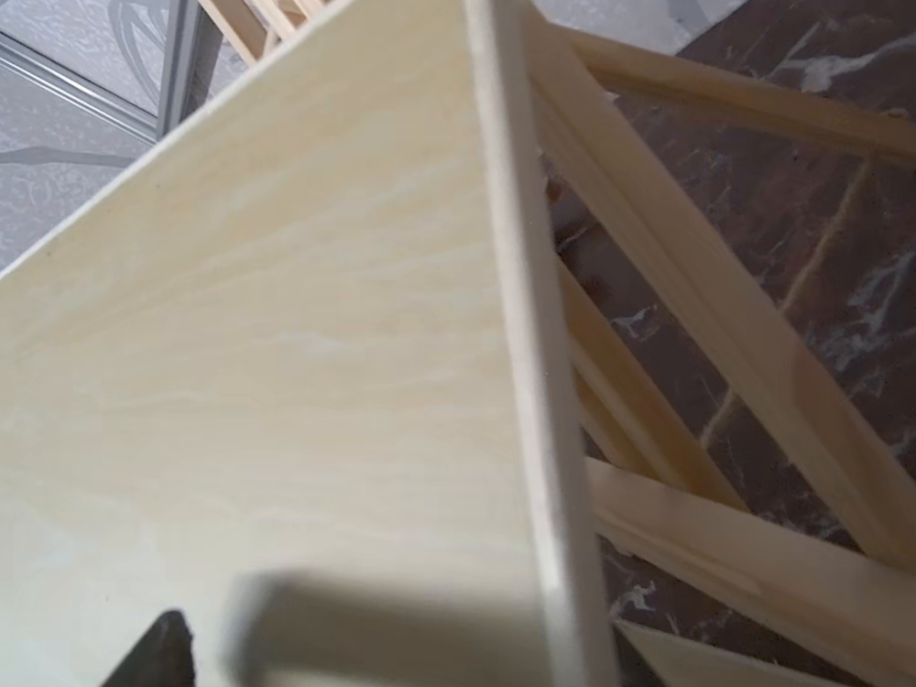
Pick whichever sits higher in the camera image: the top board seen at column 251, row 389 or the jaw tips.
In the camera image, the top board seen at column 251, row 389 appears higher than the jaw tips.

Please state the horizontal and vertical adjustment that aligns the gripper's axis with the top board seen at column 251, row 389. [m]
Lining the jaws up with the top board seen at column 251, row 389 requires a translation of 0.021 m to the left and 0.030 m up.

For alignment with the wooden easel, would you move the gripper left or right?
The wooden easel is positioned to the gripper's right.

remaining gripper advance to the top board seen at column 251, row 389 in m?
The forward distance from the fingertips along the gripper's axis to the top board seen at column 251, row 389 is 0.019 m.

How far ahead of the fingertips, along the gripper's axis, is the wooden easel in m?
To be level with the wooden easel, the gripper must still advance 0.026 m.

